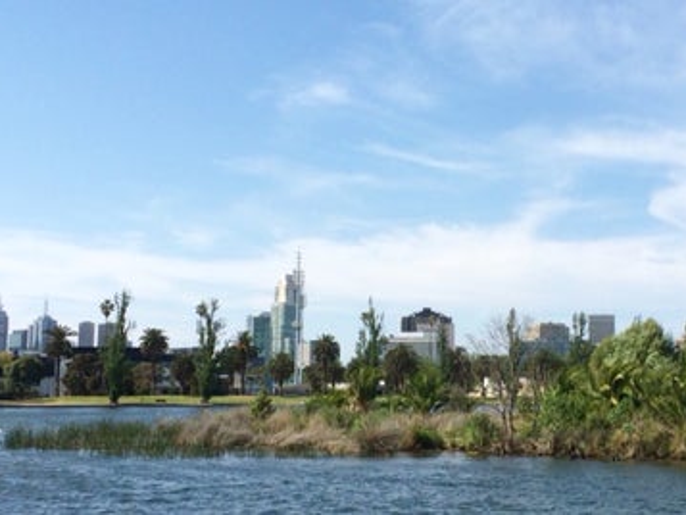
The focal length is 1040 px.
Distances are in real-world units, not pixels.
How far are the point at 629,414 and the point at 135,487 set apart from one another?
2310 cm

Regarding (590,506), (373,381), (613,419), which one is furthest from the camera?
(373,381)

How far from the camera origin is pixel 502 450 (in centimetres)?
4928

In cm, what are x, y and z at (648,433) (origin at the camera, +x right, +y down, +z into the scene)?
(1369, 790, 4545)

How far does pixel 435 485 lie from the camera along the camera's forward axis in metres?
37.1

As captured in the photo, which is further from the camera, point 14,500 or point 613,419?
point 613,419

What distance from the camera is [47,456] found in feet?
171

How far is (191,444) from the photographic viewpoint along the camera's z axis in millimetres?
53467

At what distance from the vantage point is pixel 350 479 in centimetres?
3970

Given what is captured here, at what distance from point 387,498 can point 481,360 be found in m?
24.2

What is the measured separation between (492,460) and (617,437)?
18.8 feet

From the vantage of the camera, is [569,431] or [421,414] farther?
[421,414]

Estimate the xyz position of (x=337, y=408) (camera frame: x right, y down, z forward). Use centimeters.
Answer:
(-30, 906, 6274)

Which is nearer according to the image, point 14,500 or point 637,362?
point 14,500

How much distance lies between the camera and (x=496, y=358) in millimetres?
52121

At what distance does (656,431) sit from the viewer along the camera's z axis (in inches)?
1785

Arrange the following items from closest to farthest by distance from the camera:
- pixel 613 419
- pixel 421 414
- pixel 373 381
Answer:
pixel 613 419 → pixel 421 414 → pixel 373 381

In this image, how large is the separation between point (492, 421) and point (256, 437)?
12350mm

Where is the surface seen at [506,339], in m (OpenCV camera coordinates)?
(8.32, 4.17, 52.38)

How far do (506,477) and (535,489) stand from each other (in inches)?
153

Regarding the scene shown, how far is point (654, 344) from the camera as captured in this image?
57712 millimetres

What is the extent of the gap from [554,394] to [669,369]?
573cm

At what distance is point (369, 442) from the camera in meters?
51.1
